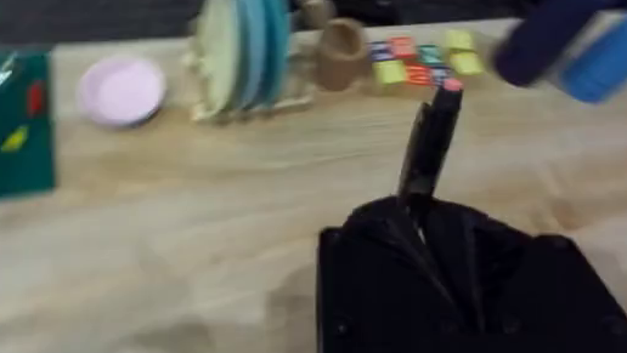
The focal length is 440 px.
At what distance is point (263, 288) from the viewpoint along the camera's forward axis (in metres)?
0.411

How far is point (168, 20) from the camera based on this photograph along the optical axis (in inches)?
62.62

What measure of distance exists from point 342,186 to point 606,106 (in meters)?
0.404

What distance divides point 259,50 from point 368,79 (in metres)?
0.183

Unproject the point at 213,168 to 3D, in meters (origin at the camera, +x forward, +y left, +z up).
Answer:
(0.452, 0.103, 0.009)

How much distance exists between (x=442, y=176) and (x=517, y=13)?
180.9 centimetres

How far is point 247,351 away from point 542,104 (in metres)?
0.475

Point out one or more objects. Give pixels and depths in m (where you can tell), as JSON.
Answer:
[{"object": "green board", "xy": [3, 124], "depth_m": 0.422}, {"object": "pink plate", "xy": [123, 91], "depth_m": 0.457}, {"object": "pen", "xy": [428, 147]}]

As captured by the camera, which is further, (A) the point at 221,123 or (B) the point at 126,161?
(A) the point at 221,123

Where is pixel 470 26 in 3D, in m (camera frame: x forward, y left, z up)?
(0.613, -0.217, 0.208)

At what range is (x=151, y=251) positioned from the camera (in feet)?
1.329

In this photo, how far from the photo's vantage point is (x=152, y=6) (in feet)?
5.258

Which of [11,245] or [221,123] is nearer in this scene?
[11,245]

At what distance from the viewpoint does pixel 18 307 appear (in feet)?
1.199

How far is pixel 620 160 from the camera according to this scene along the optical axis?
1.853ft

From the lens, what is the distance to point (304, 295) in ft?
1.365

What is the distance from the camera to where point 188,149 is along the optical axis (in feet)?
1.492

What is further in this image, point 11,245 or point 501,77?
point 501,77
